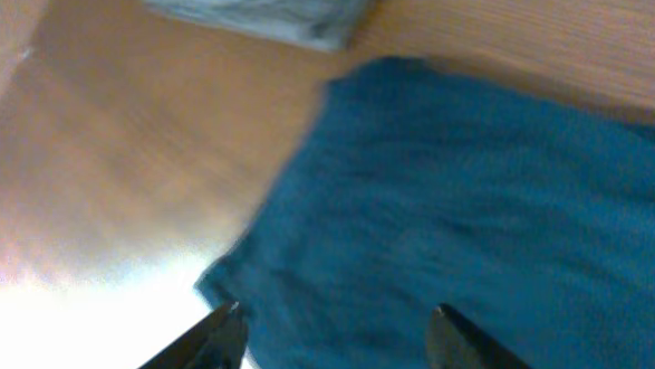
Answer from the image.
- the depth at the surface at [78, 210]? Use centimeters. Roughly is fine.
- 41 cm, roughly.
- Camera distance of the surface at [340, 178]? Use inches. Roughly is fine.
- The camera is 10 in from the surface at [340, 178].
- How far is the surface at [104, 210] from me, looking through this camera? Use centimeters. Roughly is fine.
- Maybe 39 cm.
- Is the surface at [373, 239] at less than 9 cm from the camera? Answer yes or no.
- No
